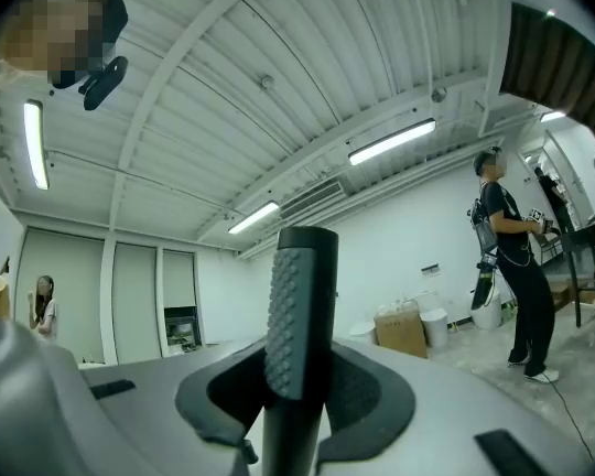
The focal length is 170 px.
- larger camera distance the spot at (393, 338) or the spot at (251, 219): the spot at (251, 219)
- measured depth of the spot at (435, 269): 2.23 metres
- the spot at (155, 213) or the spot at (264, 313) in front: the spot at (155, 213)
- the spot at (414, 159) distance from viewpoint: 2.55 metres
